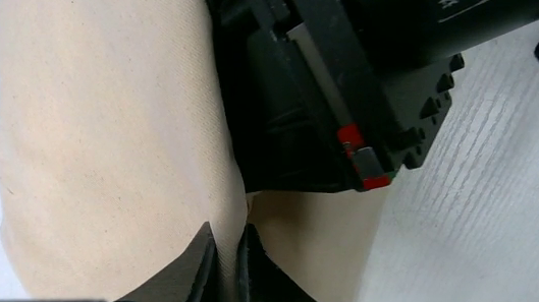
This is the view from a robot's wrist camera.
left shift needed to align gripper with the cloth at <114, 156>?
Yes
Estimate the distance between the camera and the cloth at <114, 156>. Answer in inches. Reply in plain English.
The cloth at <114, 156> is at a depth of 9.7 inches.
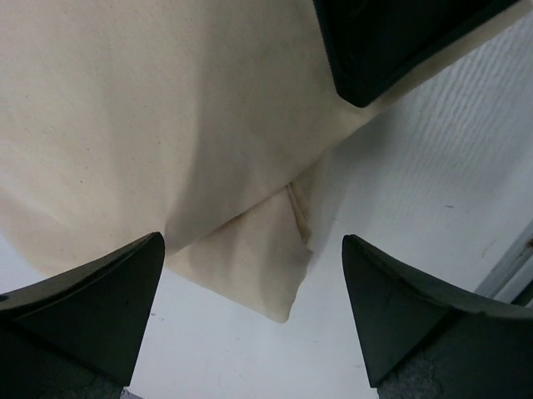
left shift needed to align gripper with the cloth at <169, 116>?
Yes
Estimate the distance between the camera and the cloth at <169, 116>. Answer in inches. Reply in plain English.
The cloth at <169, 116> is at a depth of 5.9 inches.
